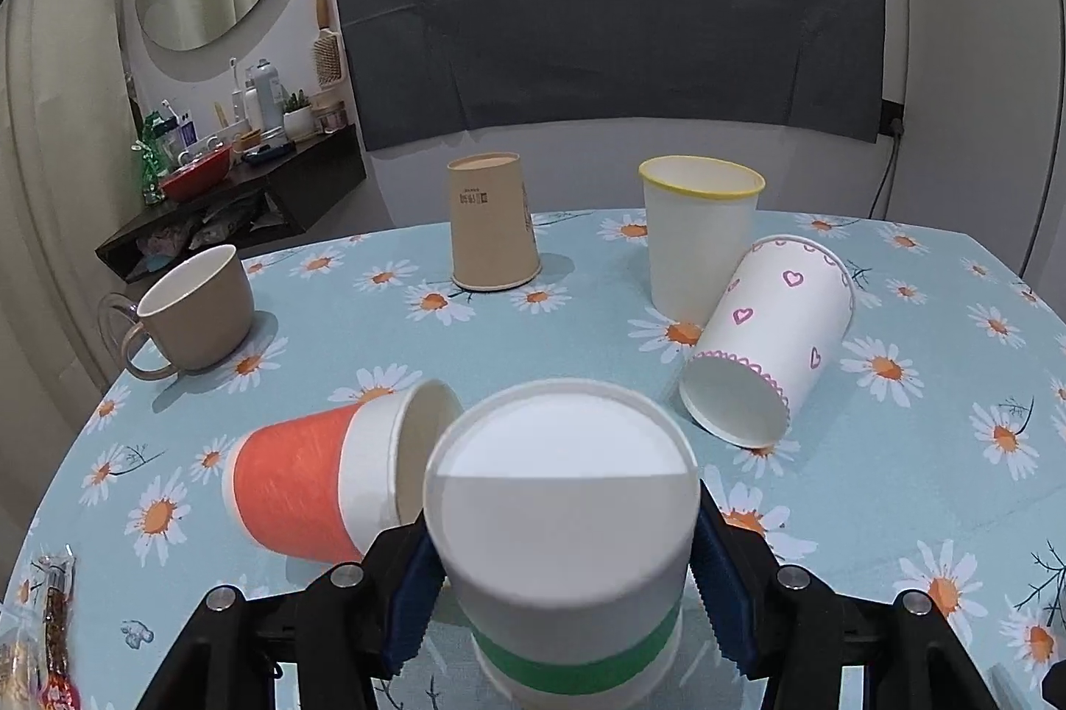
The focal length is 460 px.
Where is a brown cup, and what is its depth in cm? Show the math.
Pixel: (492, 222)
Edges: (450, 224), (531, 220)
Size in pixels = sqrt((531 - 450)^2 + (224 - 220)^2) = 81 px
Real size ≈ 5.6 cm
Depth = focal length * real size / size in pixels = 460 * 5.6 / 81 = 31.8 cm
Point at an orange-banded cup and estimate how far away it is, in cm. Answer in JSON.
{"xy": [326, 485], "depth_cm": 12.2}
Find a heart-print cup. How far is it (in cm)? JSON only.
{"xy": [768, 343], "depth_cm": 16.9}
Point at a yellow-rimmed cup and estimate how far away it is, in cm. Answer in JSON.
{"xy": [698, 237], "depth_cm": 22.9}
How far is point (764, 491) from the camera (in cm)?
17.9
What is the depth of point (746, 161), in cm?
84.4
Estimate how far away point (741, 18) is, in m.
0.638
